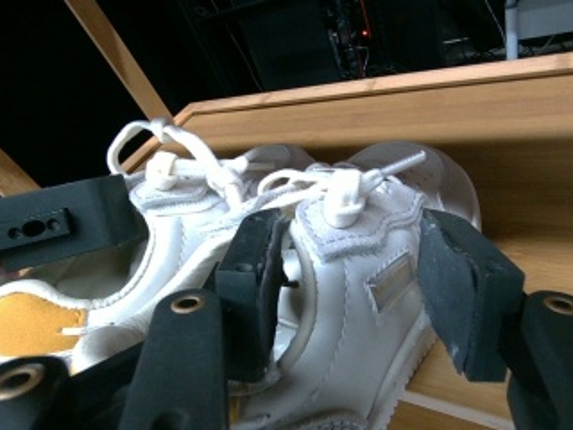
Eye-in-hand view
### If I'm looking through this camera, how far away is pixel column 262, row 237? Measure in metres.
Roughly 0.080 m from the viewpoint.

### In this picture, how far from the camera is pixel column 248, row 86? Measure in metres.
Its depth is about 1.637 m.

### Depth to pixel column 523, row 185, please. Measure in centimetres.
Around 16.9 cm.

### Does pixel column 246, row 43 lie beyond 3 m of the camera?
No.

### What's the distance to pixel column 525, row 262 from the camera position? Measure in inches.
Estimated at 5.6 in.

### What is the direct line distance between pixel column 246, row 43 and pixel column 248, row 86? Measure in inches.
Just about 6.8 in.

